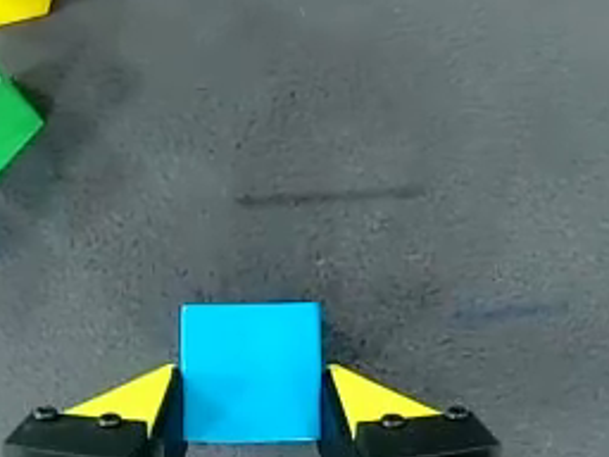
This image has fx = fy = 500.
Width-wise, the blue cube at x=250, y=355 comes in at 1 inch.
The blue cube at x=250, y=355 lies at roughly 4 inches from the camera.
